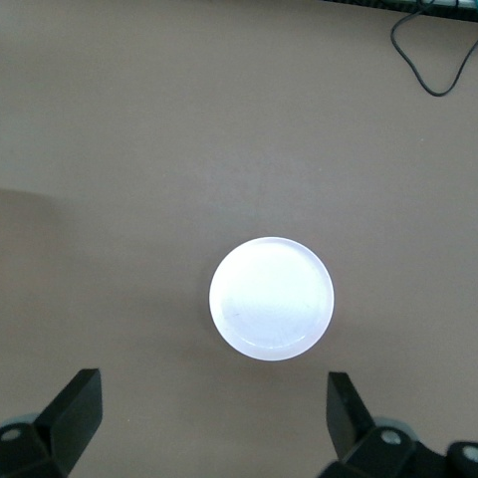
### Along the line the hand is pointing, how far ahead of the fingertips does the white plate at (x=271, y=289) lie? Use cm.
It's 41.4 cm.

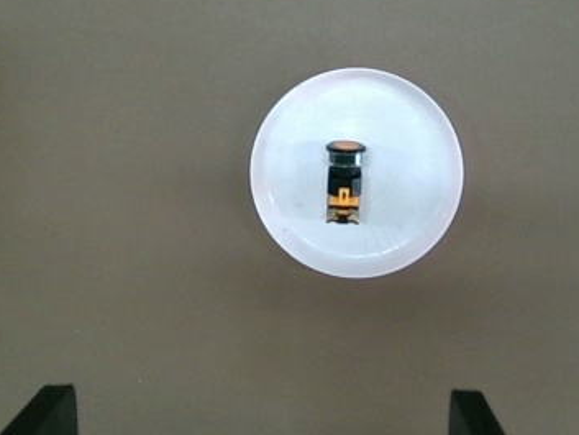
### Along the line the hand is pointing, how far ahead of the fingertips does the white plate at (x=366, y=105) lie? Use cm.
It's 39.6 cm.

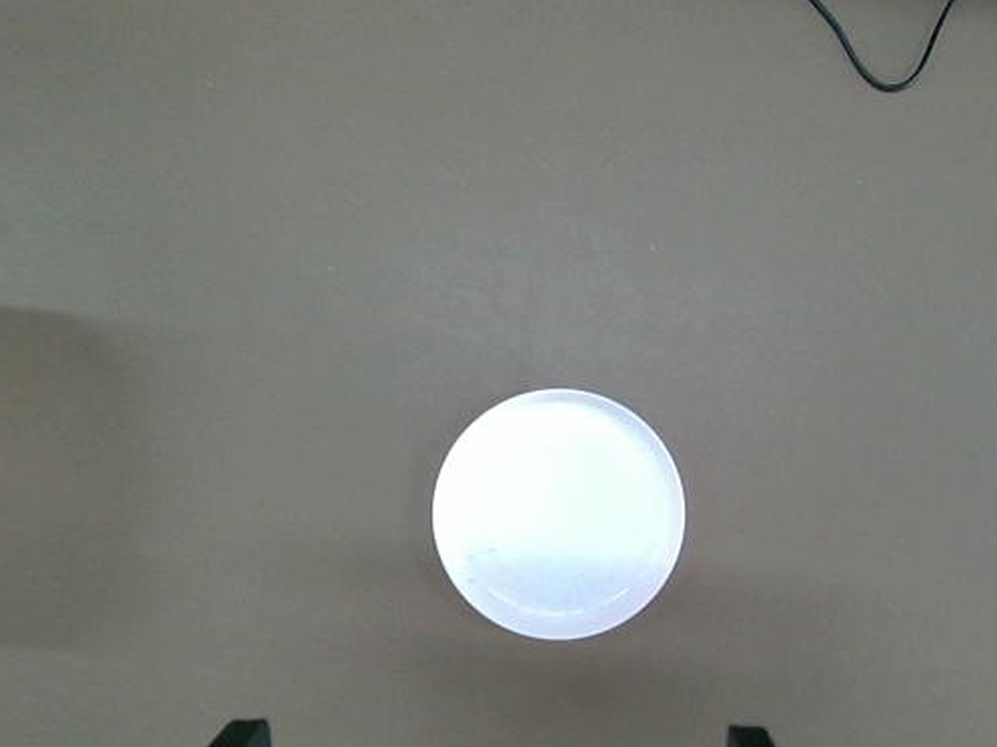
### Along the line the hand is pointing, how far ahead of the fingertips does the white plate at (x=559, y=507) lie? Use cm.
It's 41.4 cm.

